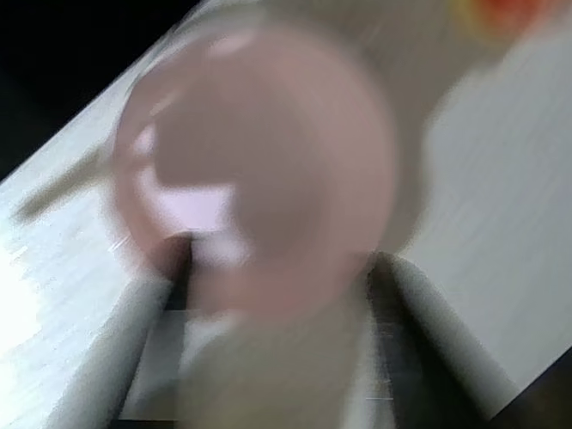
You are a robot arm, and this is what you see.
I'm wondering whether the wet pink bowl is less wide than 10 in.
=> yes
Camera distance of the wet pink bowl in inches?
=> approx. 10.7 in
